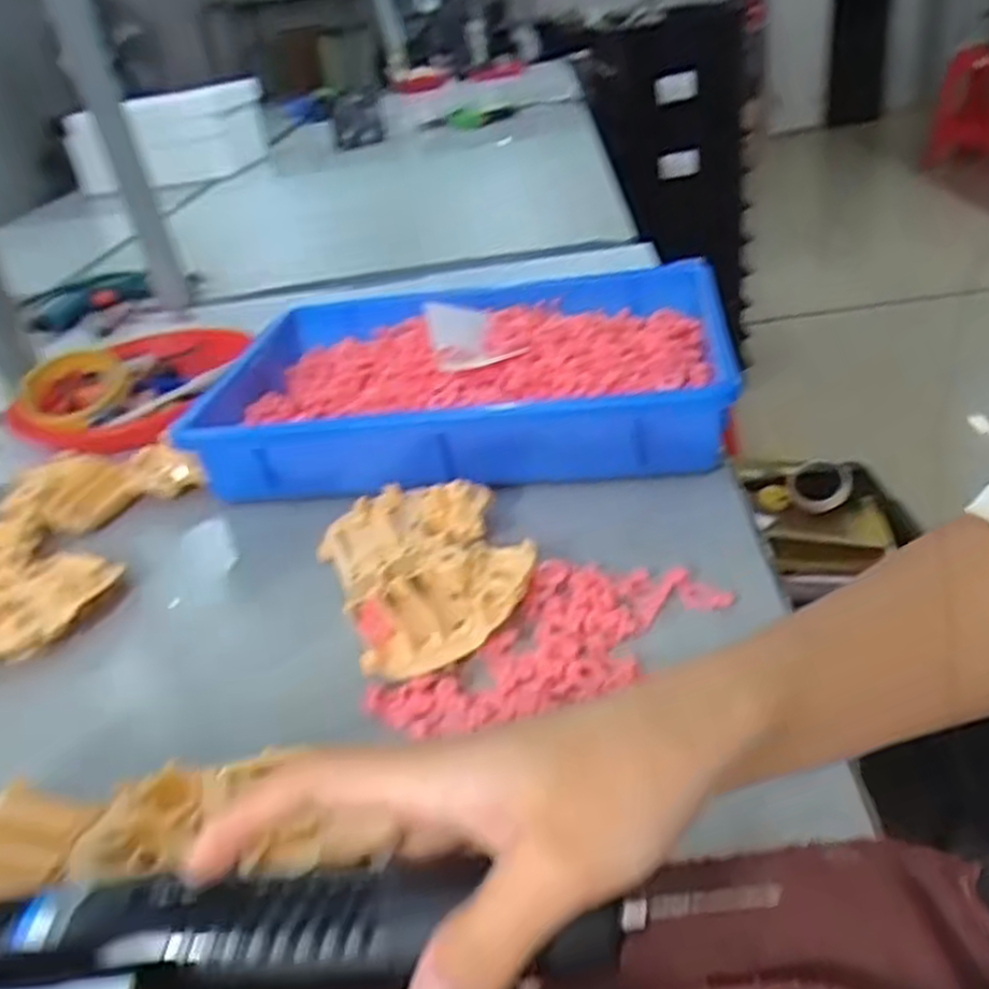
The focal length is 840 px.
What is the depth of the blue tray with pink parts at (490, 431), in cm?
62.5
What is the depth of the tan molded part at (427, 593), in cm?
46.2
